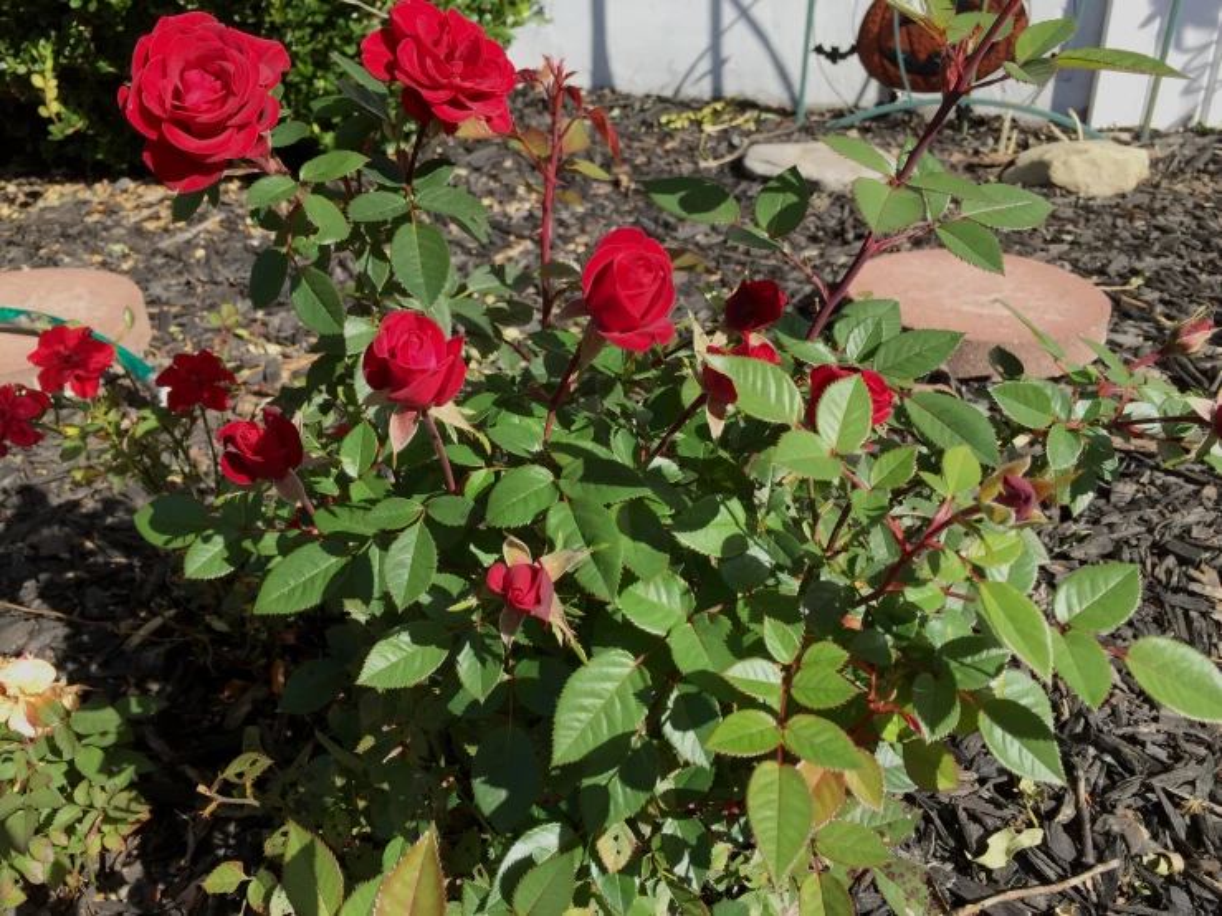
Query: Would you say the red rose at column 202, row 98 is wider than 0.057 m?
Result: yes
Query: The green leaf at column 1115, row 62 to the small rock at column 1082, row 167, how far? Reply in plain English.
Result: It comes to 1.219 m.
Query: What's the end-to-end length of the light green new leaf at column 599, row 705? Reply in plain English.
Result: Maybe 0.058 m.
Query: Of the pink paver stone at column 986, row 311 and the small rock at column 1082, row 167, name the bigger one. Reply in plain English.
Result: The pink paver stone, I'd say.
